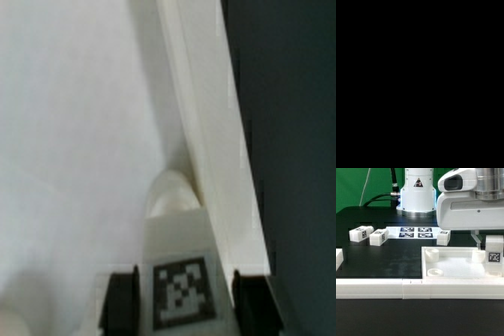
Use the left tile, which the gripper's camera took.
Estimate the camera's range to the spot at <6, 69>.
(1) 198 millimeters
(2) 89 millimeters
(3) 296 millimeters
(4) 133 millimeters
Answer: (4) 133 millimeters
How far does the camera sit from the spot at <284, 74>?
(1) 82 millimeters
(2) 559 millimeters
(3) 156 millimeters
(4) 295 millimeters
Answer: (3) 156 millimeters
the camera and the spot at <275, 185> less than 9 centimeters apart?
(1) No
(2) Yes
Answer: (1) No
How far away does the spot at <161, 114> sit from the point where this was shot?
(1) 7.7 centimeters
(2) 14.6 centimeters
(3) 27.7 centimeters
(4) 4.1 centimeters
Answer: (2) 14.6 centimeters
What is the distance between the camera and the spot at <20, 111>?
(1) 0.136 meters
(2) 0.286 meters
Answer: (1) 0.136 meters
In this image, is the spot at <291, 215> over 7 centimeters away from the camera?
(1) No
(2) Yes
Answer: (2) Yes
